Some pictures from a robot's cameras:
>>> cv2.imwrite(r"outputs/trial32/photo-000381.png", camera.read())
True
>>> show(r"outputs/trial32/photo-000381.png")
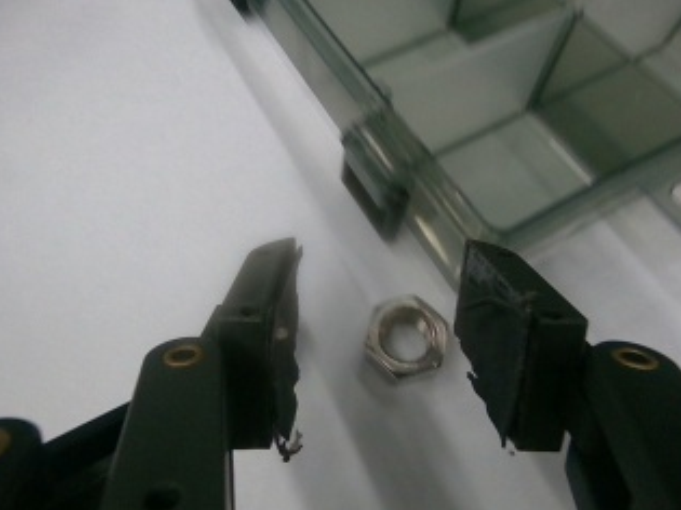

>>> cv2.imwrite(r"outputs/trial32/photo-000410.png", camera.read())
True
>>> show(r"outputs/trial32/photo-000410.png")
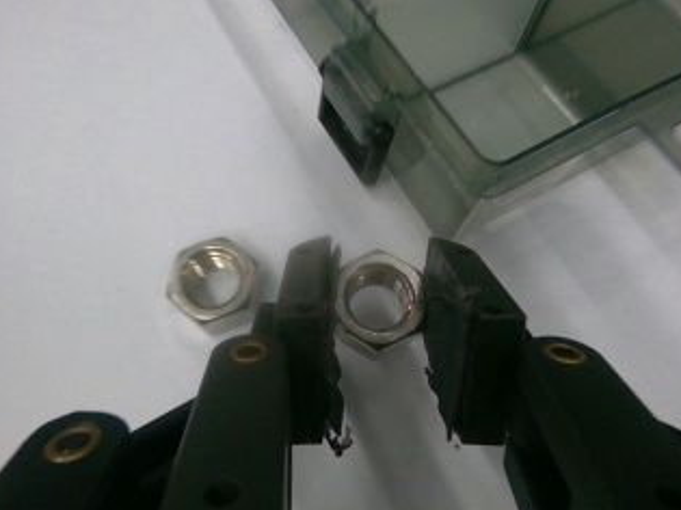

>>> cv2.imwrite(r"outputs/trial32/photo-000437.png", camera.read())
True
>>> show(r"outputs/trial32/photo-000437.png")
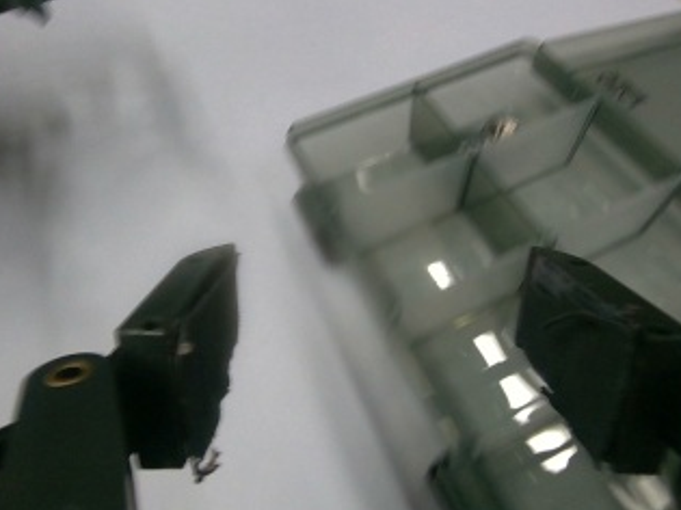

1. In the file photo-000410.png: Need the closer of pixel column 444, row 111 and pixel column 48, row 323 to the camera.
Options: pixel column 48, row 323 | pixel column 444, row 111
pixel column 444, row 111
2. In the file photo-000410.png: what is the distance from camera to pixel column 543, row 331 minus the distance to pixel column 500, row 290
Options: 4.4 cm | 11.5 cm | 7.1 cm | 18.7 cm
4.4 cm
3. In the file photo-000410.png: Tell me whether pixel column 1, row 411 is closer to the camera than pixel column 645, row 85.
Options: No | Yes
Yes
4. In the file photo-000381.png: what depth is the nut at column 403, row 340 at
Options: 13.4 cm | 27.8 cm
13.4 cm
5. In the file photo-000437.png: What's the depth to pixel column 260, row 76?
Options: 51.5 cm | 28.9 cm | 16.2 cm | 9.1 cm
28.9 cm
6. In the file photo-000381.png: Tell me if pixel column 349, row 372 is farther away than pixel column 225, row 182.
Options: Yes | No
No
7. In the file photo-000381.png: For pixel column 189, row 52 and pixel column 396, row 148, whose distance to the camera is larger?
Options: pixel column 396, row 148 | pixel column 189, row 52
pixel column 189, row 52
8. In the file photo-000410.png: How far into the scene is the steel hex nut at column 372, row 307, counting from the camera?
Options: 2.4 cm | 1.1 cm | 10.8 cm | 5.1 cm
10.8 cm
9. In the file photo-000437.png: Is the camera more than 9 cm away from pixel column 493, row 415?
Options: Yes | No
Yes
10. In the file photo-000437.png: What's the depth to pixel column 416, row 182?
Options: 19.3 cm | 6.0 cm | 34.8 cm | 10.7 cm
19.3 cm
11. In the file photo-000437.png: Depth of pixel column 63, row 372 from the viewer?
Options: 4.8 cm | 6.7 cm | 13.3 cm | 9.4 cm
6.7 cm
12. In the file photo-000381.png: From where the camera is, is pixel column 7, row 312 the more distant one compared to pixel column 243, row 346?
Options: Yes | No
Yes
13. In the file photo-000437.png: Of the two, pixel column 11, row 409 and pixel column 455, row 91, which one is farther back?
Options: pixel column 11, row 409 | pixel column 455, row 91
pixel column 455, row 91
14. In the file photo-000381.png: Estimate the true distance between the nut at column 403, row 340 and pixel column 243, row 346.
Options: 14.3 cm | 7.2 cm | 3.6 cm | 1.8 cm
7.2 cm
